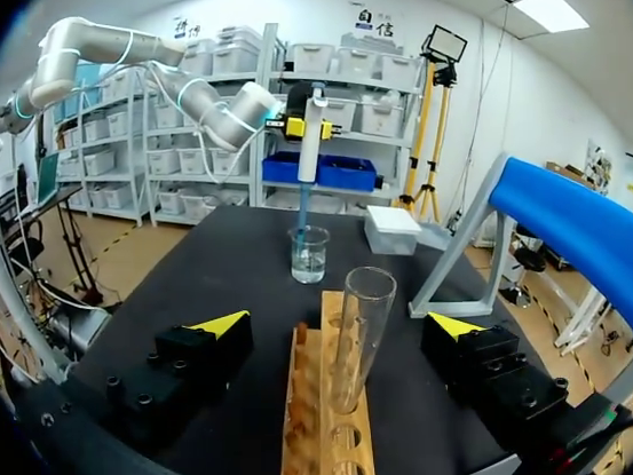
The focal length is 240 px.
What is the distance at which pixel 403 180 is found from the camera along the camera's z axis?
213.5cm

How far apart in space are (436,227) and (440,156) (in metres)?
1.916

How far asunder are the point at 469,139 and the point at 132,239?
350.6 centimetres

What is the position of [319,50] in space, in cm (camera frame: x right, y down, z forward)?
(-1.0, -129.8, 132.1)

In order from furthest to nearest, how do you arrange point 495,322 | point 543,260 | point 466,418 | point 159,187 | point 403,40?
point 159,187, point 403,40, point 543,260, point 495,322, point 466,418

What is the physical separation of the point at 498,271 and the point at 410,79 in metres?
1.652

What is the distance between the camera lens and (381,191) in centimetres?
178.8

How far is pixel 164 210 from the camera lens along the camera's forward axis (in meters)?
2.089

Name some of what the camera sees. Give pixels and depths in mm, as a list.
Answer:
- rack (325,433): 127 mm
- tube (359,330): 93 mm

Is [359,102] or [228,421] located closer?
[228,421]

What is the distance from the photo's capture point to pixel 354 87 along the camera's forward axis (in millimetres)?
1717

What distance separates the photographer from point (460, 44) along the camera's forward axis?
100.3 cm

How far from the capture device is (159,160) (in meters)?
1.763

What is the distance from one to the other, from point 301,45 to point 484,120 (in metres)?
1.971

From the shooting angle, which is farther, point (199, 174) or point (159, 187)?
point (159, 187)

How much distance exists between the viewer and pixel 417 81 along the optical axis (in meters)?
1.418

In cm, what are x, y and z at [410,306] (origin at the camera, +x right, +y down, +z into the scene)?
(14.8, 11.1, 35.4)

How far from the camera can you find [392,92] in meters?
1.313
